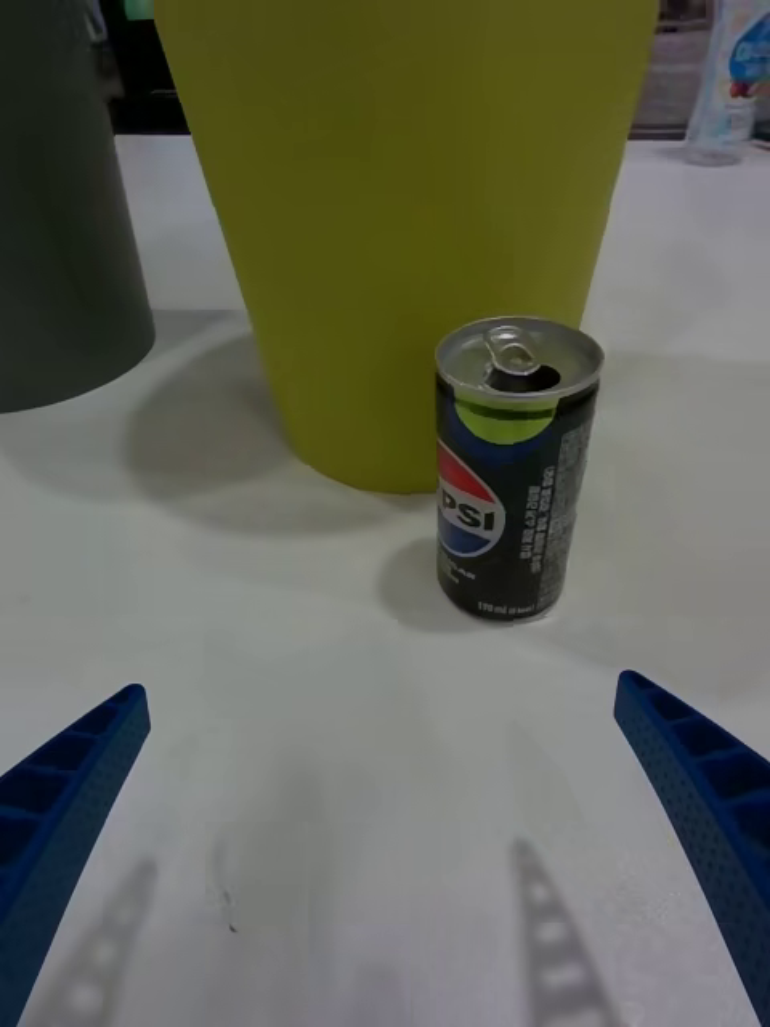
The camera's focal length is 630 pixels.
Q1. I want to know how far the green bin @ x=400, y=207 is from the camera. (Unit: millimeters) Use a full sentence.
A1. From where the picture was taken, the green bin @ x=400, y=207 is about 211 mm away.

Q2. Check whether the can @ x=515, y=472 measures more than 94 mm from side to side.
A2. No.

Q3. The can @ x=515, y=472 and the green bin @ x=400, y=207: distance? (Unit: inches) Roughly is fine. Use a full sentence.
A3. Measured point to point, the can @ x=515, y=472 and the green bin @ x=400, y=207 are 4 in apart.

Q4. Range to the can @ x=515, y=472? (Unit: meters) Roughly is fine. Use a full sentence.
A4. The range from the camera to the can @ x=515, y=472 is 0.20 m.

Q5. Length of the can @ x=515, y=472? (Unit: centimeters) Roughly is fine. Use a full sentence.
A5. The physical length of the can @ x=515, y=472 comes to roughly 11 cm.

